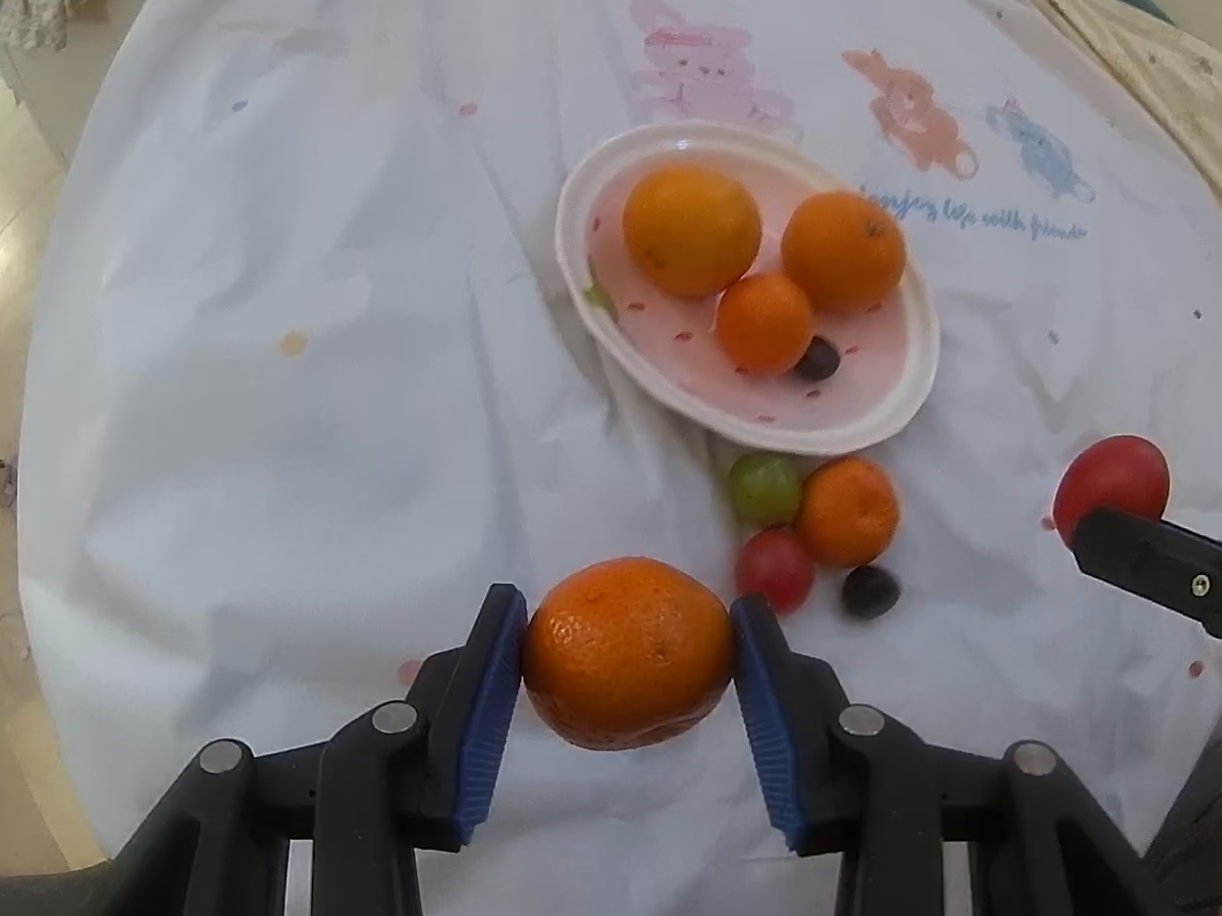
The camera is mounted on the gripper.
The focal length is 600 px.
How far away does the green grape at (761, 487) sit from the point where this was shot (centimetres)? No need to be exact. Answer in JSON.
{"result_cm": 23}

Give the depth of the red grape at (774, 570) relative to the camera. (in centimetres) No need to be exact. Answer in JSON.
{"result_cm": 21}

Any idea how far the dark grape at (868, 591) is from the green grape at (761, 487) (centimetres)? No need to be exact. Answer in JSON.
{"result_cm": 6}

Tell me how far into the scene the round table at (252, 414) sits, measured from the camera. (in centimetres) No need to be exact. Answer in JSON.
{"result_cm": 18}

